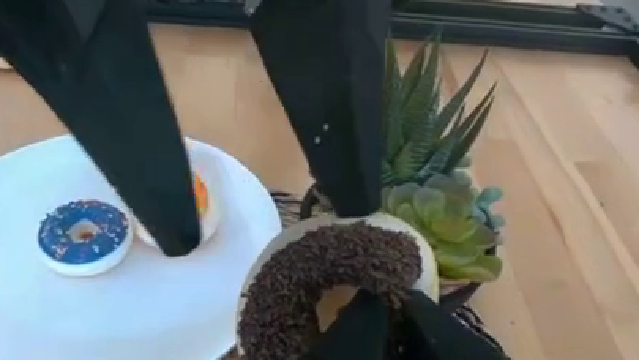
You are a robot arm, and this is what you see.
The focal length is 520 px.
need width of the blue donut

4.7 cm

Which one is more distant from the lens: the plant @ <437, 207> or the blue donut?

The blue donut

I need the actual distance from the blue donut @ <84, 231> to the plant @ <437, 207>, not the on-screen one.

19.7 cm

